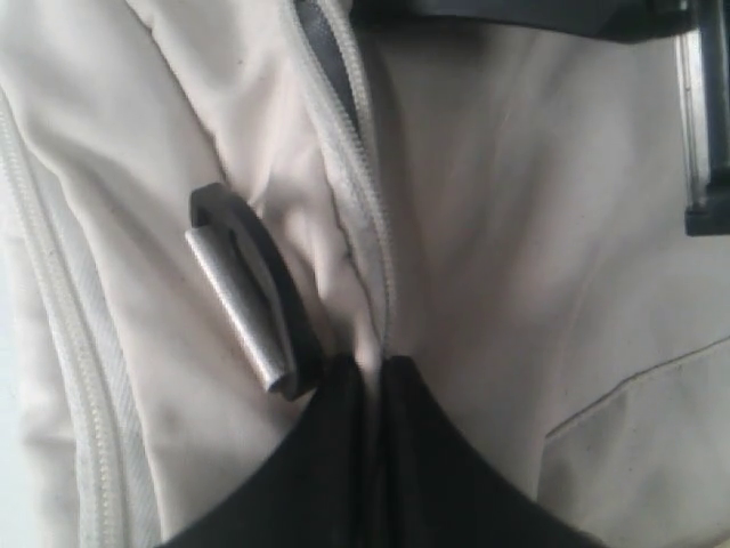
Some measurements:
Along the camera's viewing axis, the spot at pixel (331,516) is 6.5 centimeters out.
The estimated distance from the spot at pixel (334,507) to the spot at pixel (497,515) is 1.9 centimeters.
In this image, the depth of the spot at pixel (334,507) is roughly 6.7 centimeters.
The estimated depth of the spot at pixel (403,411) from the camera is 9.2 centimeters.
